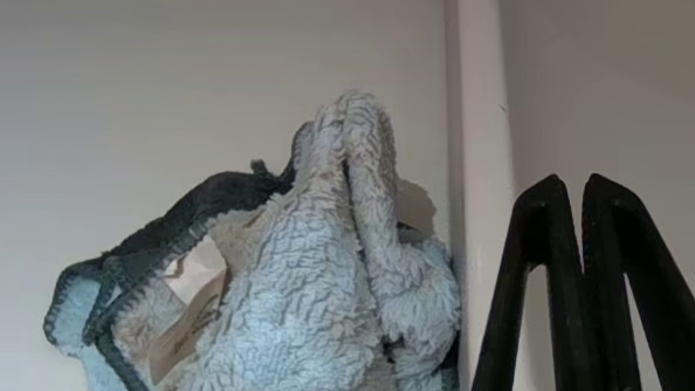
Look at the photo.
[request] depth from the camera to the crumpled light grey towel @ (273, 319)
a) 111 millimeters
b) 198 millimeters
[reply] b
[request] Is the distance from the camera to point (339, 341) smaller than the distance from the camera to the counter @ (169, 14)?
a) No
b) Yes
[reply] b
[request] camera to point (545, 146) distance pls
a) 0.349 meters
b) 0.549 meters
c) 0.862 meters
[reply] a
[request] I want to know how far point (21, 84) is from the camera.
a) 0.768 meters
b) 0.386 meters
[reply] b
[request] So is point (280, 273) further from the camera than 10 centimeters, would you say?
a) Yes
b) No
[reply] a
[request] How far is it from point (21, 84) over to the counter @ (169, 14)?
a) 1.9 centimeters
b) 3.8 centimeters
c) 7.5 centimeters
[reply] c
